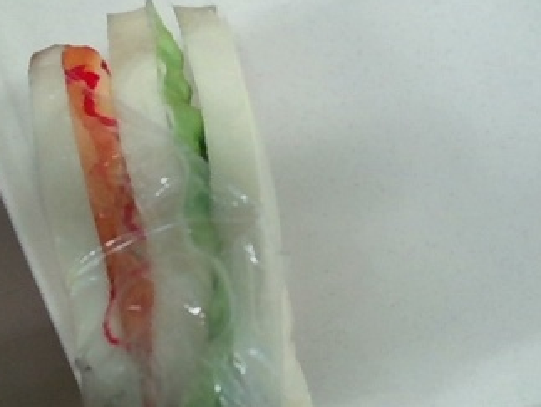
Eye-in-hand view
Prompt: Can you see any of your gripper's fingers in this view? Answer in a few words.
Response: No, none visible

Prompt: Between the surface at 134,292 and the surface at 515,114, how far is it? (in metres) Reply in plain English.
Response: Straight-line distance, the surface at 515,114 to the surface at 134,292: 0.154 m.

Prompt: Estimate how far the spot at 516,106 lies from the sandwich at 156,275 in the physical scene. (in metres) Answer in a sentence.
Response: Measured in 3D, the distance from the sandwich at 156,275 to the spot at 516,106 is 0.151 m.

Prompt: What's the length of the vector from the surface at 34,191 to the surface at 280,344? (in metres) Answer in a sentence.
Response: A straight line from the surface at 34,191 to the surface at 280,344 would be 0.133 m long.

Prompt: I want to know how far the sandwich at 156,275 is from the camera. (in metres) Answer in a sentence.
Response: As far as I can tell, the sandwich at 156,275 is 0.118 m from the camera.

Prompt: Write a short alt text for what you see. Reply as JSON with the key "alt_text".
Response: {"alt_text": "A layered white-bread sandwich with orange and green fillings on a plain white surface"}

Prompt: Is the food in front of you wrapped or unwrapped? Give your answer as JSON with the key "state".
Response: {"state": "wrapped"}

